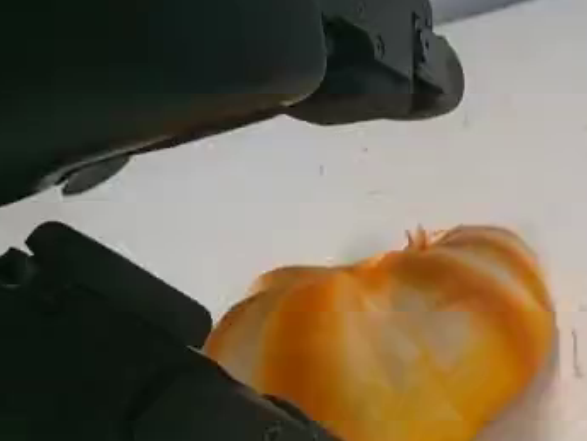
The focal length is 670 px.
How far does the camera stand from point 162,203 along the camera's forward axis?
1.448ft

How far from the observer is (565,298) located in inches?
8.63

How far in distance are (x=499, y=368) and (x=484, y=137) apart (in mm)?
187

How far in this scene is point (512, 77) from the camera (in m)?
0.376

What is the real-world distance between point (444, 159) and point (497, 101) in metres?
0.056

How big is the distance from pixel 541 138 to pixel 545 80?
64 mm

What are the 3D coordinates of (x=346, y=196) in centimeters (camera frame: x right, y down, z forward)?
(2.7, -1.2, 34.4)

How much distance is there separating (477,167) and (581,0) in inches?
7.37

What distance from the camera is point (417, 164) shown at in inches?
13.38

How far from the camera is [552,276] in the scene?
231 mm

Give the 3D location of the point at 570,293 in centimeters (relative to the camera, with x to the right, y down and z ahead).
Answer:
(9.3, 2.5, 22.0)

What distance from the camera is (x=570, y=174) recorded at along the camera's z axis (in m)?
0.278

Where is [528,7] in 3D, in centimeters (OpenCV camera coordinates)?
(16.0, -14.6, 45.6)

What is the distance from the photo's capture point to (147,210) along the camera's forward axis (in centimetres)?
44.2

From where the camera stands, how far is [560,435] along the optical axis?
17.8 cm

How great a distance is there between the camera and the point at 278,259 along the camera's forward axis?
12.61 inches
